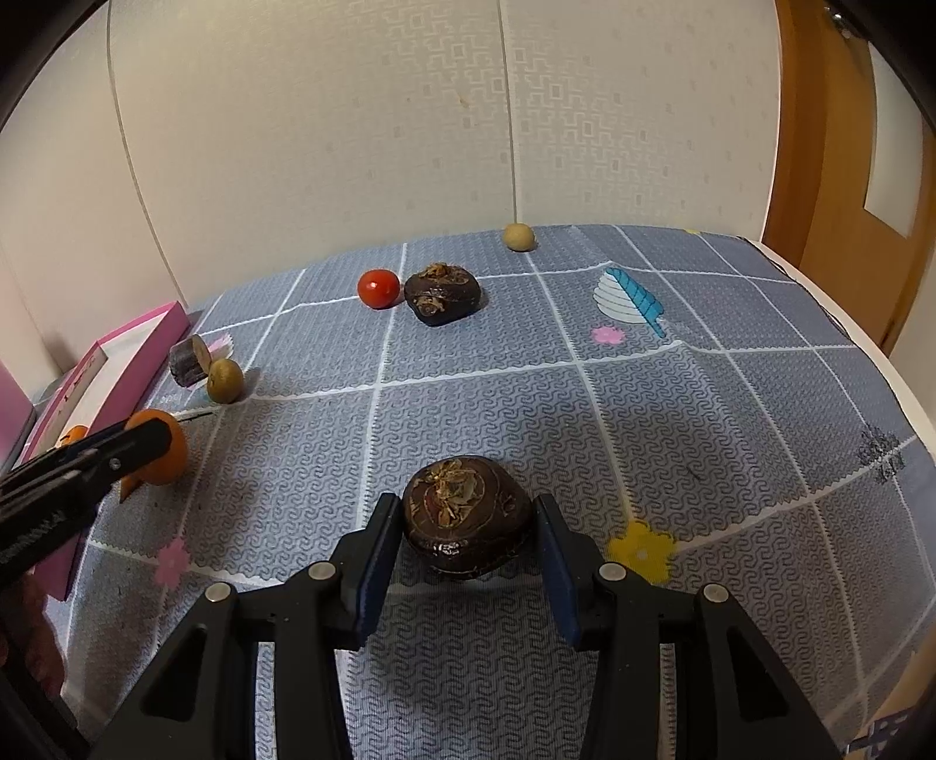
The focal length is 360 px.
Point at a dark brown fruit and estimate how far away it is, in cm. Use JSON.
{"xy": [469, 515], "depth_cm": 10.4}
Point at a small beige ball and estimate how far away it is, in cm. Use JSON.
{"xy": [518, 235], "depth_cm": 26.7}
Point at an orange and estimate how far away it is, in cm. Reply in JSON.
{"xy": [167, 468], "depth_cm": 13.5}
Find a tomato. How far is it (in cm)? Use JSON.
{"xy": [378, 286], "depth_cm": 22.4}
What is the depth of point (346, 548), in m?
0.084
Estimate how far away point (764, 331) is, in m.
0.188
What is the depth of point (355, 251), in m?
0.319
